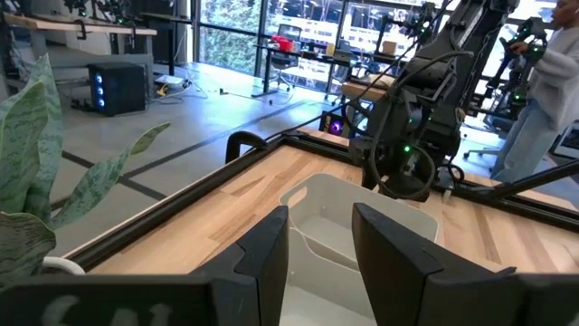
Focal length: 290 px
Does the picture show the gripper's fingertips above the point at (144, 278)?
yes

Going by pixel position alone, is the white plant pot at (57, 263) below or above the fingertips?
below

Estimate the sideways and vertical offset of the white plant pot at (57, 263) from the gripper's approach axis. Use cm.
21.4 to the left; 10.9 down

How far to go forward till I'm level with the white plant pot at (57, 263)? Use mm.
110

